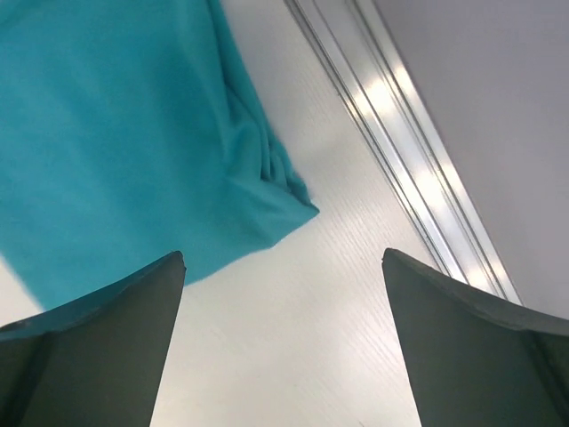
How far do the fingertips need to slide left or right to match up with the aluminium rail located at x=400, y=169 in centimetres? Answer in a sentence.
=> The lateral offset of the aluminium rail located at x=400, y=169 from the gripper fingertips is 9 centimetres to the right.
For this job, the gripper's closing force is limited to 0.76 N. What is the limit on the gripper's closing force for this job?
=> 0.76 N
how far forward must the claw go to be level with the aluminium rail located at x=400, y=169
(in centimetres) Answer in a sentence.
=> The gripper's remaining advance to be level with the aluminium rail located at x=400, y=169 is 11 centimetres.
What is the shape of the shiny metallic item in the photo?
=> Long, straight and ridged
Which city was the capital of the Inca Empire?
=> Cusco
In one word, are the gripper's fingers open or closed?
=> Open
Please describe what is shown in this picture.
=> A piece of teal fabric lies on a pale surface beside a shiny metal rail, with two dark gripper fingers visible at the bottom of the view.
